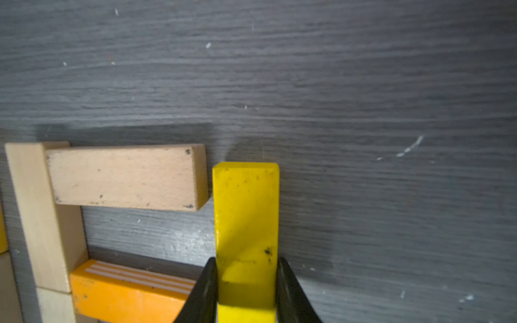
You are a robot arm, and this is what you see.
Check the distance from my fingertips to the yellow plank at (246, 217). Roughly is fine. 3 cm, roughly.
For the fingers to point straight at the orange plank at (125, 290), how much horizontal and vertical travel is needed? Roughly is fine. Move 7 cm to the left and 2 cm down.
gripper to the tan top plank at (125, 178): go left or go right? My answer: left.
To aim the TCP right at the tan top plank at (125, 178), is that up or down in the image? Up, in the camera frame.
